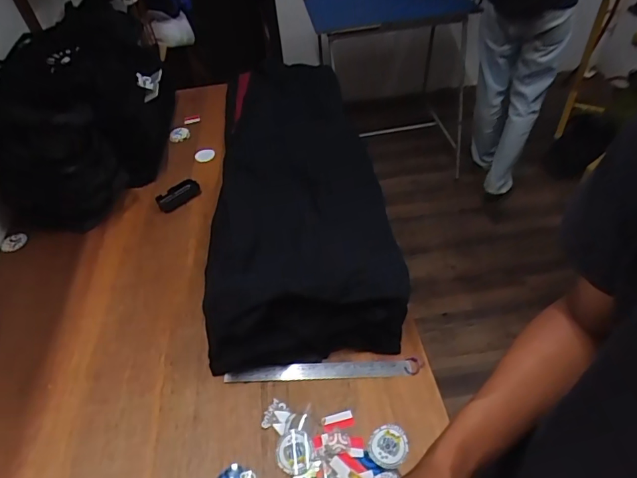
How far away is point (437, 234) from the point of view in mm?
2124

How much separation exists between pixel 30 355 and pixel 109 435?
272 millimetres

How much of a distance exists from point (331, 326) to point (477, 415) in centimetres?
36.0

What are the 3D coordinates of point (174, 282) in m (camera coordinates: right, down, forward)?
(-0.306, 0.092, 0.945)

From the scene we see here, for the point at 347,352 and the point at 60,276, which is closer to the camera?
the point at 347,352

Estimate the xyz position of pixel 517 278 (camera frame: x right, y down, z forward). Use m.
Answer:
(0.857, 0.170, 1.914)

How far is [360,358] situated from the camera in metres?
0.80

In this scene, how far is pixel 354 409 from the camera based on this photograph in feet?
2.42

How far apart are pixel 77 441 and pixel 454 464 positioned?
0.64 meters

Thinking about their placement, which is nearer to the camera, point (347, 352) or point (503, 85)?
point (347, 352)

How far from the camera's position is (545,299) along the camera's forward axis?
1847mm

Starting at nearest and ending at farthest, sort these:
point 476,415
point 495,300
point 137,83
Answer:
point 476,415 < point 137,83 < point 495,300

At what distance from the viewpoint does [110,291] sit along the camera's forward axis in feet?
3.13

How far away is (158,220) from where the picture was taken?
3.470 feet

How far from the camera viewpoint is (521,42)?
1943 millimetres

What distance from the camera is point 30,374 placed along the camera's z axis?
0.84m

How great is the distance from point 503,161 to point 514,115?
0.22 metres

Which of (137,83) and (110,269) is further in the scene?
(137,83)

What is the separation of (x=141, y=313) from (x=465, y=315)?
4.267ft

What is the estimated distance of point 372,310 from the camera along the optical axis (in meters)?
0.74

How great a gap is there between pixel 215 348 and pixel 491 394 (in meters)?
0.45

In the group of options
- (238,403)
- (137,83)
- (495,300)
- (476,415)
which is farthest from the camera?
(495,300)

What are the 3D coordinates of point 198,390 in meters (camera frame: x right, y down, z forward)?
(-0.211, 0.265, 0.779)
